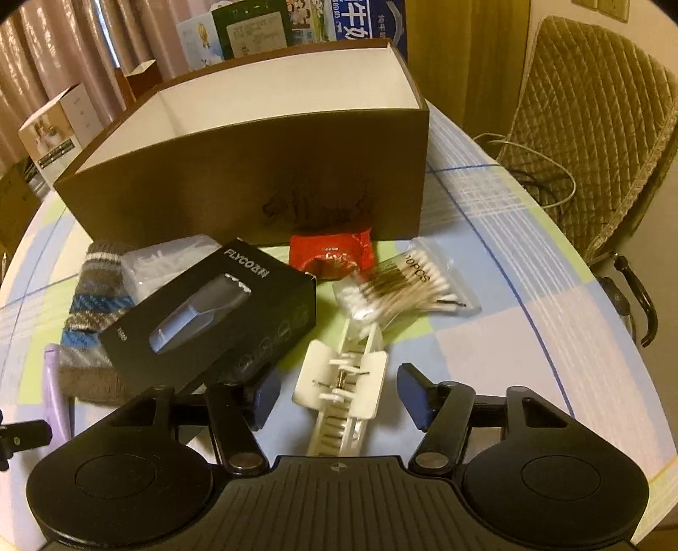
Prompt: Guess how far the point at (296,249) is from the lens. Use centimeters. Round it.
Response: 24 cm.

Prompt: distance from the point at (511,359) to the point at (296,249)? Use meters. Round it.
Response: 0.18 m.

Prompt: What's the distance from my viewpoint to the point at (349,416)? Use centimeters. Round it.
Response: 14 cm.

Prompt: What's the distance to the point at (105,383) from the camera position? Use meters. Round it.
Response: 0.18 m.

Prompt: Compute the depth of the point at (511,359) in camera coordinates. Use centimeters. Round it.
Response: 19 cm.

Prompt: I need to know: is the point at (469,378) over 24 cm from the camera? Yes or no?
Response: No.

